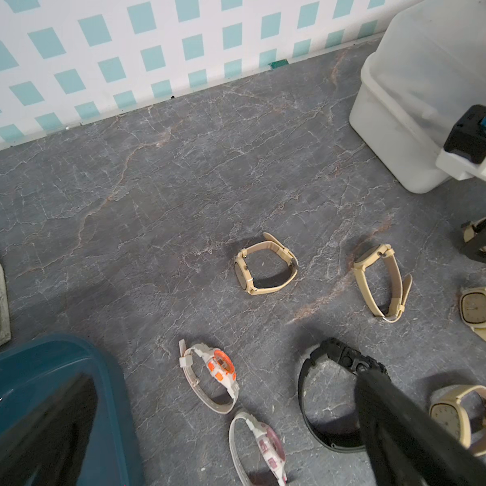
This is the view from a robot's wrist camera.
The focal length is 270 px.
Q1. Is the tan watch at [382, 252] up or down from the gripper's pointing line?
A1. down

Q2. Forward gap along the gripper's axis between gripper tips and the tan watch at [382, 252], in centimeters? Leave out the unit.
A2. 17.5

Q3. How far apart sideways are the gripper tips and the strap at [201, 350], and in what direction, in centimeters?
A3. left: 1.8

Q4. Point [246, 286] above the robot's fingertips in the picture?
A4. yes

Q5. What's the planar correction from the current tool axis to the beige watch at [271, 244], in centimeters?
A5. right: 5.7; down: 5.6

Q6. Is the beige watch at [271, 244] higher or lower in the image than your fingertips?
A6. higher

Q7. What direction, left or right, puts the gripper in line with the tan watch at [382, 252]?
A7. right

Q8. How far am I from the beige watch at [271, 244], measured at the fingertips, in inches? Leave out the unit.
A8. 8.6

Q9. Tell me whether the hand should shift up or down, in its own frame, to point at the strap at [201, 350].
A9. down

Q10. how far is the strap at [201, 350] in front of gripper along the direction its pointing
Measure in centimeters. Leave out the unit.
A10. 12.3

